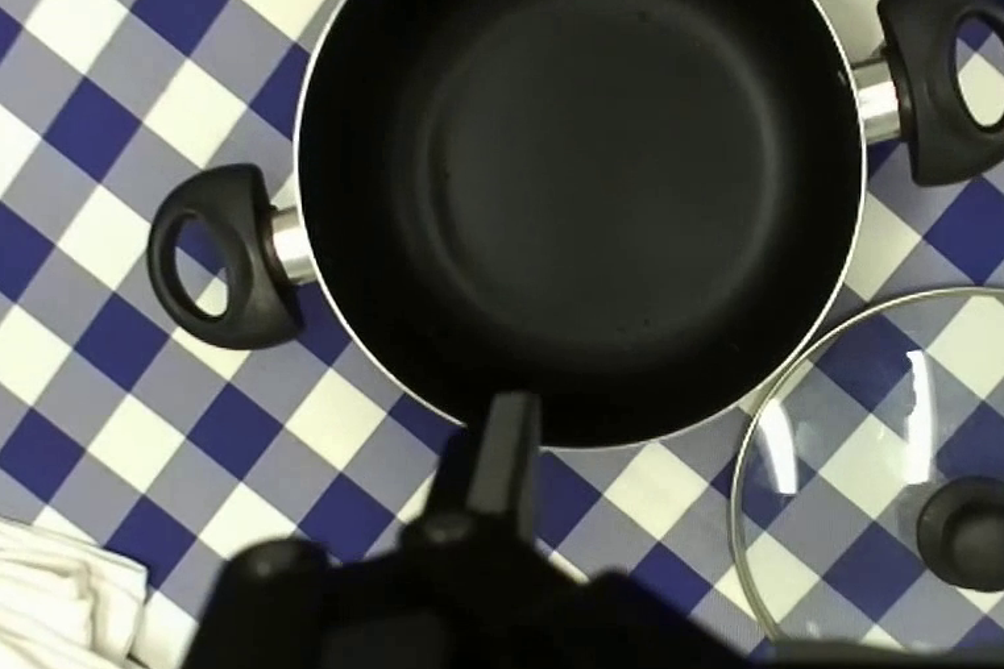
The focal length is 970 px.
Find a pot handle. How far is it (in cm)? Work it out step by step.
Pixel: (222, 199)
Endpoints: (198, 174), (236, 348)
Span in the image = sqrt((236 - 198)^2 + (348 - 174)^2) = 178 px
True span: about 8.0 cm
Distance from the camera = focal length * true span / span in the image = 970 * 8.0 / 178 = 43.6 cm
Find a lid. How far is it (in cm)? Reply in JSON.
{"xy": [912, 548], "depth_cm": 53.1}
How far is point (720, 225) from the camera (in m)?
0.514
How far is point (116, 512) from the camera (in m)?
0.566
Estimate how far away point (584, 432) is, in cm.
44.8
